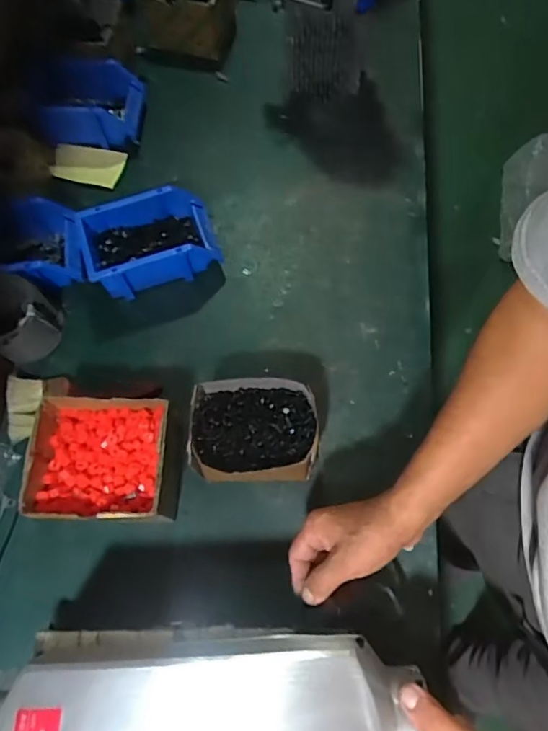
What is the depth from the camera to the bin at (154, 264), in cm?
74.6
